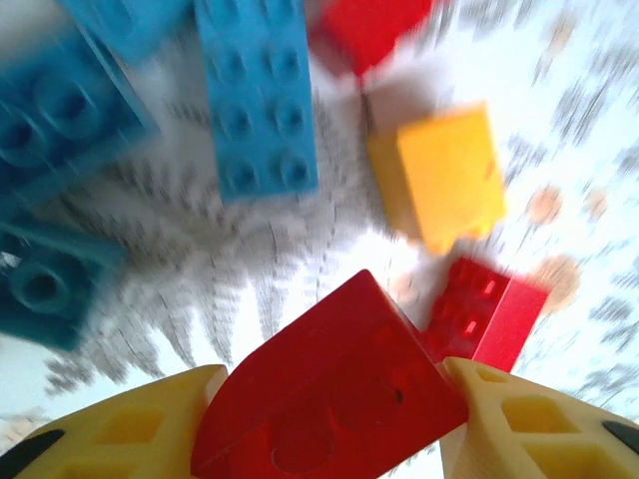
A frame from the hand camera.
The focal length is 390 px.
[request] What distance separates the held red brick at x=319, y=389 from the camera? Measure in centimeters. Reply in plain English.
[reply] 7.2 centimetres from the camera.
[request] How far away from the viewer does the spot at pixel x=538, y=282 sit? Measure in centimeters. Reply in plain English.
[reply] The depth is 17.6 centimetres.
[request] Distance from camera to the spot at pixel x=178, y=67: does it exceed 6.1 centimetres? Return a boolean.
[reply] true
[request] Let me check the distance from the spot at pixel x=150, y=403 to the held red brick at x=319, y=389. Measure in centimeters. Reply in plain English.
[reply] About 3.2 centimetres.
